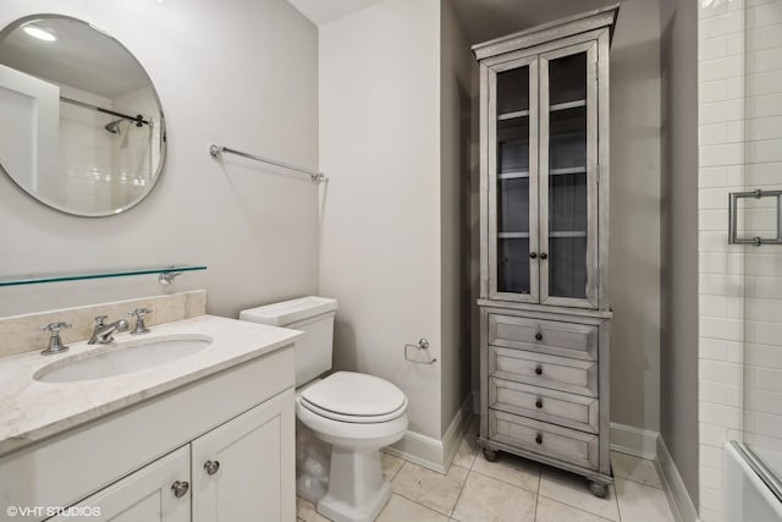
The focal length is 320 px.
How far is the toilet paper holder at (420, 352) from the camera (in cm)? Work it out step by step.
Edge pixels: (403, 357), (436, 357)
True size: about 16.9 cm
Size in the image = 436 - 403 = 33 px
Distance = focal length * true size / size in the image = 320 * 16.9 / 33 = 163.9 cm
